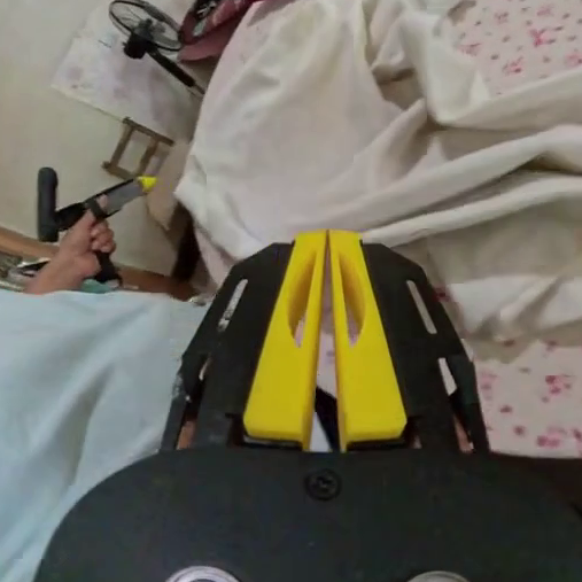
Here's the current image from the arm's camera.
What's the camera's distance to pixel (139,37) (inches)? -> 44.6 inches
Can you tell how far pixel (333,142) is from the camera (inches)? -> 13.4 inches
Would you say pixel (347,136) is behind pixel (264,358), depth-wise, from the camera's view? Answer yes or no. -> Yes
